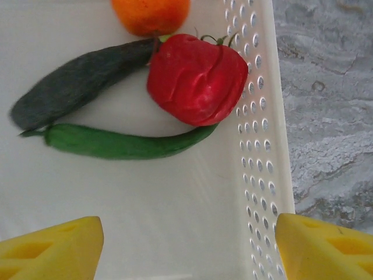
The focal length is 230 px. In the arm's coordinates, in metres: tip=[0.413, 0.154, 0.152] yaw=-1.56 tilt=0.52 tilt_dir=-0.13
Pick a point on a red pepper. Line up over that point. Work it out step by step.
Red pepper: at (195, 79)
Going straight down, the gripper lands at: (178, 187)
Gap right in the picture ~ 0.010 m
Gap up in the picture ~ 0.079 m
Picture right, in the arm's axes = (cos(yaw), sin(yaw)) = (cos(-1.56), sin(-1.56)) = (0.011, -1.000)
Picture up, in the arm's axes = (-sin(yaw), cos(yaw)) = (1.000, 0.011)
Move = gap right * picture right + gap up * picture up = 0.010 * (0.011, -1.000) + 0.079 * (1.000, 0.011) = (0.079, -0.009) m
Goal = tip + move = (0.413, 0.154) + (0.079, -0.009) = (0.492, 0.145) m
Length of the move = sqrt(0.079**2 + (-0.009)**2) = 0.080 m
Lined up before the move (within 0.02 m)? 0.080 >= 0.02, so no
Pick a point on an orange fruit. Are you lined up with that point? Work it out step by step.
Orange fruit: at (150, 12)
Going straight down, the gripper lands at: (178, 187)
Gap right in the picture ~ -0.021 m
Gap up in the picture ~ 0.134 m
Picture right, in the arm's axes = (cos(yaw), sin(yaw)) = (cos(-1.56), sin(-1.56)) = (0.011, -1.000)
Picture up, in the arm's axes = (-sin(yaw), cos(yaw)) = (1.000, 0.011)
Move = gap right * picture right + gap up * picture up = -0.021 * (0.011, -1.000) + 0.134 * (1.000, 0.011) = (0.134, 0.022) m
Goal = tip + move = (0.413, 0.154) + (0.134, 0.022) = (0.547, 0.176) m
Length of the move = sqrt(0.134**2 + 0.022**2) = 0.136 m
Lined up (within 0.02 m)? 0.136 >= 0.02, so no
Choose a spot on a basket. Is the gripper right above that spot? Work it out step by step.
Basket: at (256, 146)
Going straight down, the gripper lands at: (178, 187)
Gap right in the picture ~ 0.057 m
Gap up in the picture ~ 0.035 m
Picture right, in the arm's axes = (cos(yaw), sin(yaw)) = (cos(-1.56), sin(-1.56)) = (0.011, -1.000)
Picture up, in the arm's axes = (-sin(yaw), cos(yaw)) = (1.000, 0.011)
Move = gap right * picture right + gap up * picture up = 0.057 * (0.011, -1.000) + 0.035 * (1.000, 0.011) = (0.036, -0.057) m
Goal = tip + move = (0.413, 0.154) + (0.036, -0.057) = (0.449, 0.097) m
Length of the move = sqrt(0.036**2 + (-0.057)**2) = 0.067 m
Lined up (within 0.02 m)? 0.067 >= 0.02, so no
